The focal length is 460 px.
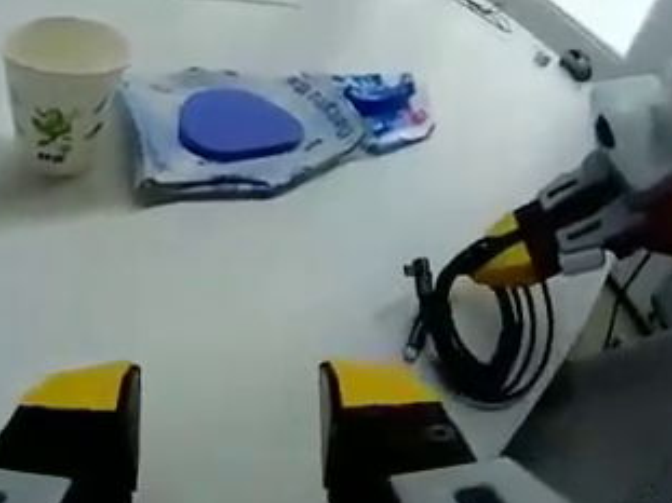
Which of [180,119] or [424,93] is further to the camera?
[424,93]

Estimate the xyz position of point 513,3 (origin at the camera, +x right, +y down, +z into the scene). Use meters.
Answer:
(1.103, -1.337, 2.219)

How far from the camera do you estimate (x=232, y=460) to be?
195 mm

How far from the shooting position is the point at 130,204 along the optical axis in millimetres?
253

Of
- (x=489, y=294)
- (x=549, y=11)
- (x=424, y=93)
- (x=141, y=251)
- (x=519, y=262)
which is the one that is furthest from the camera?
(x=549, y=11)

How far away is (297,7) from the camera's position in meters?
0.595

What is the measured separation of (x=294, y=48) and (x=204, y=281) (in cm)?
35.5

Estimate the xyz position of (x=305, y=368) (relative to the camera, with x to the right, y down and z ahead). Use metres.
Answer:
(-0.014, 0.064, 0.245)

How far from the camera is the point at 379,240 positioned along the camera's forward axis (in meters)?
0.340

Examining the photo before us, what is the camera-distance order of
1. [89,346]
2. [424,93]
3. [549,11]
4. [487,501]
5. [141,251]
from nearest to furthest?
1. [487,501]
2. [89,346]
3. [141,251]
4. [424,93]
5. [549,11]

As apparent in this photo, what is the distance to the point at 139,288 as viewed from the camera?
22.4 centimetres

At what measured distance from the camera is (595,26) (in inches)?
79.59

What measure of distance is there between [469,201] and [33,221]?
0.381m

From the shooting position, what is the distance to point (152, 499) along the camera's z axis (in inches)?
6.50

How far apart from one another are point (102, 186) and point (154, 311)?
0.091 meters

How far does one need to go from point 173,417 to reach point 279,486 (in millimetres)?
60

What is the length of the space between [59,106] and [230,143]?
0.136m

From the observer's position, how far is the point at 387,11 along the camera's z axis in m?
0.804

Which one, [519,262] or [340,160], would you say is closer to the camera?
[519,262]

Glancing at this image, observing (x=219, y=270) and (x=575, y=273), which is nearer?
(x=219, y=270)

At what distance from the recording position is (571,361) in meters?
0.363

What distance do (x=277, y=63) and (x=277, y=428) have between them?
14.54 inches

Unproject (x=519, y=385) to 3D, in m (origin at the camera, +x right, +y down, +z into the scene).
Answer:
(0.140, 0.103, 0.313)
